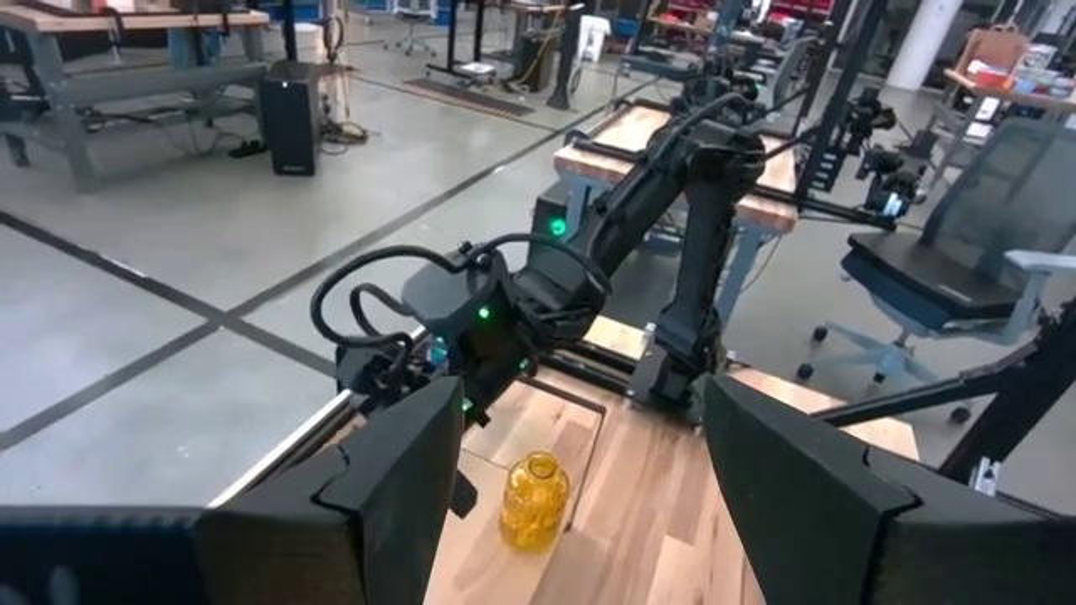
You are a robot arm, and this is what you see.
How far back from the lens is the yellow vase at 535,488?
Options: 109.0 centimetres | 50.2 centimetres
50.2 centimetres
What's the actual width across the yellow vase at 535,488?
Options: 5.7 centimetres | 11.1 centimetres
5.7 centimetres
